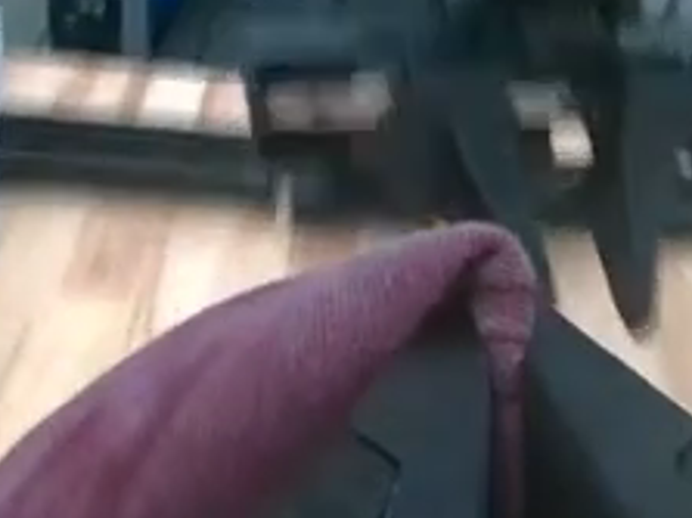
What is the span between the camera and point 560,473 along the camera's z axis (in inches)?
3.17

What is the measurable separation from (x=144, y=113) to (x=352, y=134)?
52.1 centimetres

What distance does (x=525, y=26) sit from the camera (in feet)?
0.93

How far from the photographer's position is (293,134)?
29.9 centimetres

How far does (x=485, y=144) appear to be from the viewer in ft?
0.94

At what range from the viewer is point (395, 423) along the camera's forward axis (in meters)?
0.08

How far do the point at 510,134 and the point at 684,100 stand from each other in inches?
2.12

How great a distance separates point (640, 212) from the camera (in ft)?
0.94

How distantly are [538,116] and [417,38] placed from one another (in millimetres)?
42

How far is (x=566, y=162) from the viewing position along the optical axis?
29.4 cm

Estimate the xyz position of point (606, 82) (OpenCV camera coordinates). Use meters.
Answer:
(0.077, -0.052, 0.288)

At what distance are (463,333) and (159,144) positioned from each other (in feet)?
2.11

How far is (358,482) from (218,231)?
60.5 cm

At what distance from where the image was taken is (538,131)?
0.29 meters

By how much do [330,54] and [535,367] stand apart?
208mm

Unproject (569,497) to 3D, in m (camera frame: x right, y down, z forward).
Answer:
(0.017, 0.018, 0.078)

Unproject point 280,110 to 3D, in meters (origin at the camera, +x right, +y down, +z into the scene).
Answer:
(-0.019, -0.044, 0.292)

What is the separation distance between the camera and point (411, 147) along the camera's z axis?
28.5cm
